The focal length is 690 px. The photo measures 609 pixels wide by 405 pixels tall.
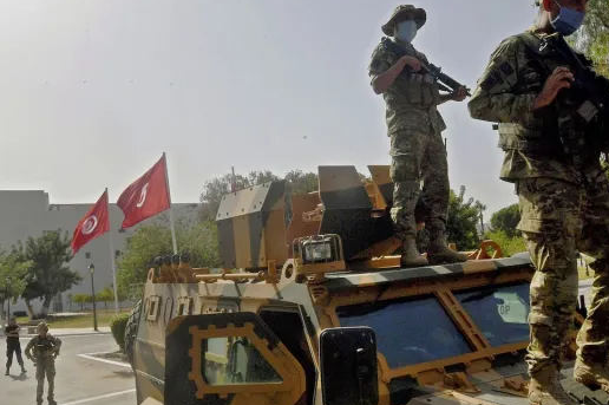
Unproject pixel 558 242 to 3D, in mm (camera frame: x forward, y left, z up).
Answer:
(3150, -1126, -180)

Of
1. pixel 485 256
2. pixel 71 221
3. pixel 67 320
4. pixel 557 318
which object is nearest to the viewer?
pixel 557 318

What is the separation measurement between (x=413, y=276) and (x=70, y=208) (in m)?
65.9

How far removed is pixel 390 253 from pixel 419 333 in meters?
1.95

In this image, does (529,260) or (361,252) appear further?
(361,252)

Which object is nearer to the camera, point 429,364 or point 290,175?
point 429,364

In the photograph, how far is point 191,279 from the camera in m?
5.31

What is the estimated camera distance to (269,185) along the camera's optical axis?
6133mm

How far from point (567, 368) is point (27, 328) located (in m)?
35.9

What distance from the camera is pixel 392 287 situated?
12.7 ft

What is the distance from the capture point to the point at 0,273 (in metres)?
39.6

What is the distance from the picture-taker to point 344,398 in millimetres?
2432

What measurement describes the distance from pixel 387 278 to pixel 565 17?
1551 millimetres

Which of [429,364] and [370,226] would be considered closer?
[429,364]

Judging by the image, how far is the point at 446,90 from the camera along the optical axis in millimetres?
5858

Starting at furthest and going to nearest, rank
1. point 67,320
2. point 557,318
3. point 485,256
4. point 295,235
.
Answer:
point 67,320
point 295,235
point 485,256
point 557,318

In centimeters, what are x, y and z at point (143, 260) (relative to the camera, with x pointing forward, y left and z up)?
(2182, 513, -184)

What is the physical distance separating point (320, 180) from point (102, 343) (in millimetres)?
21444

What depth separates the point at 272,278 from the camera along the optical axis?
4012 mm

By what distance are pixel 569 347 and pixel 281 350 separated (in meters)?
1.70

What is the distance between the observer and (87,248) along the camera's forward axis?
60.6m

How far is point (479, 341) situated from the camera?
12.7 ft

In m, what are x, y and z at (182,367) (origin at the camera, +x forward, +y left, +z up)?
(3.69, 0.66, -0.89)
